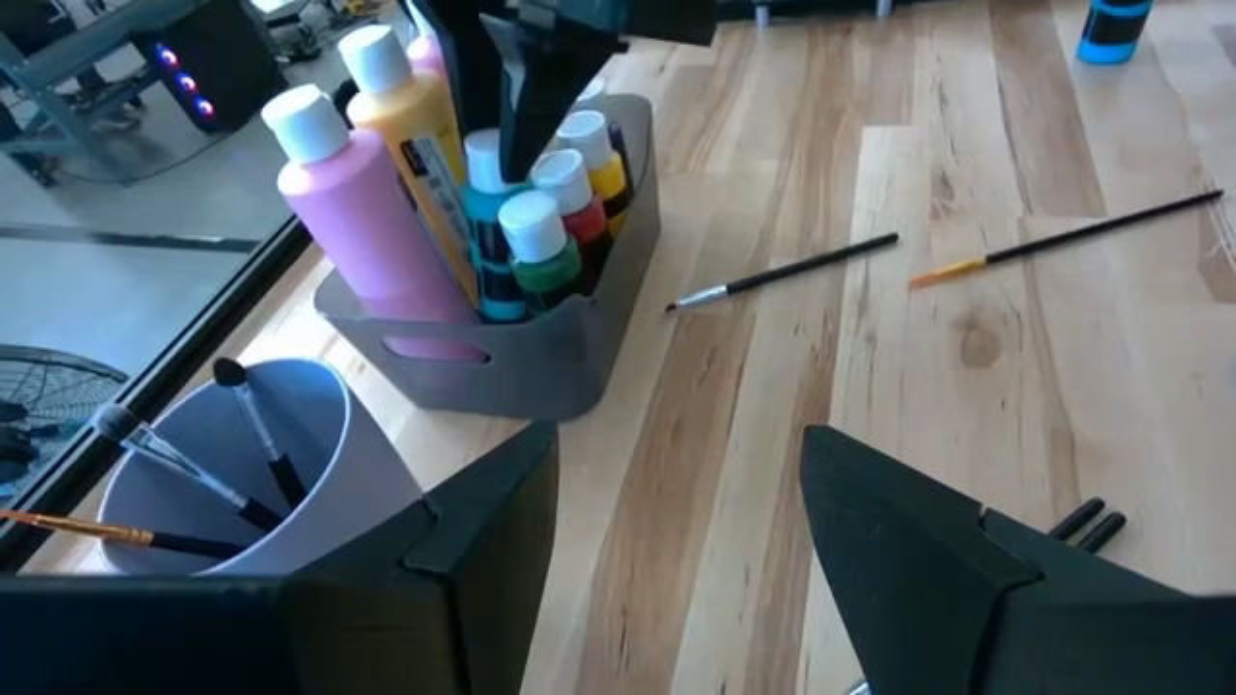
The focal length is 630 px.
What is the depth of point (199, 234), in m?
2.463
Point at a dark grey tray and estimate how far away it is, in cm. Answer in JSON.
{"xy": [543, 377], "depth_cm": 29.6}
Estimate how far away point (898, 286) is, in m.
0.338
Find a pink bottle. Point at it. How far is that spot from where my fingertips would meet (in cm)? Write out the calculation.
Where the fingertips would meet: pixel (679, 462), depth ≈ 11.0 cm
Pink bottle: pixel (340, 186), depth ≈ 26.2 cm
Forward = object depth - fingertip depth = 26.2 - 11.0 = 15.2 cm
Right of the fingertips ≈ -12.8 cm
Down from the fingertips ≈ -8.9 cm
Distance = √(forward² + right² + down²) = √(15.2² + (-12.8)² + (-8.9)²) = 21.8 cm
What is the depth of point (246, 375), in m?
0.203
